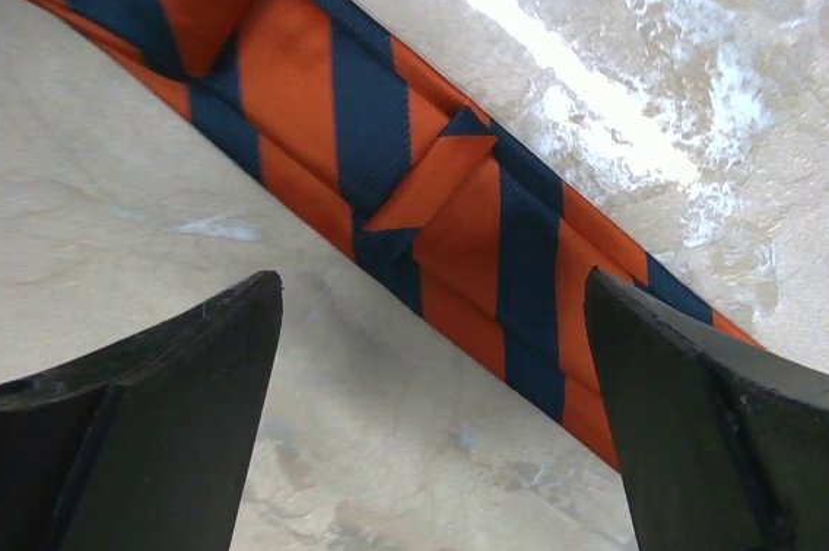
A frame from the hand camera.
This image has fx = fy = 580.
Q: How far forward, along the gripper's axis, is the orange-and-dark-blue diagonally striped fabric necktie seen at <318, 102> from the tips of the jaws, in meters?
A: approx. 0.037 meters
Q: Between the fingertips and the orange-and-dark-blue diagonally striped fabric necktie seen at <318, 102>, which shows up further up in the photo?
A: the orange-and-dark-blue diagonally striped fabric necktie seen at <318, 102>
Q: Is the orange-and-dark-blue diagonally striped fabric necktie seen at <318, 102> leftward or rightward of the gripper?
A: left
